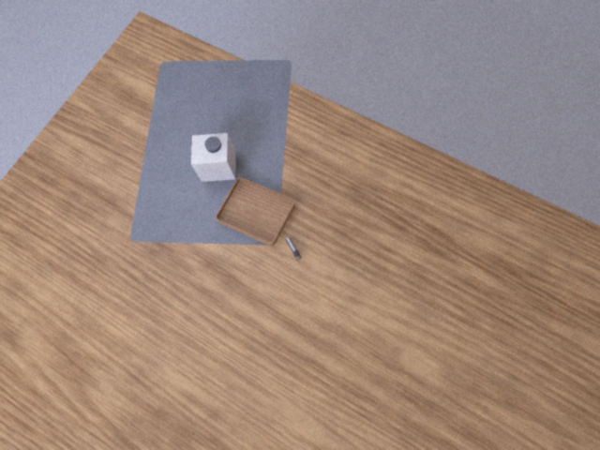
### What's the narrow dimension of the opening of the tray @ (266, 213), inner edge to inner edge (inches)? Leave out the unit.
3.5

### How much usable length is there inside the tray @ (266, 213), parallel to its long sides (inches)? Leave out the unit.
4.6

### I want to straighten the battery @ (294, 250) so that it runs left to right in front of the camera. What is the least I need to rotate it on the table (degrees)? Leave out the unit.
62

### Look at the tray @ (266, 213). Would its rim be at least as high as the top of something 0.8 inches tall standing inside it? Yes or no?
no

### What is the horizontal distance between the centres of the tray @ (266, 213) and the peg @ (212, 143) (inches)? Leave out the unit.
4.9

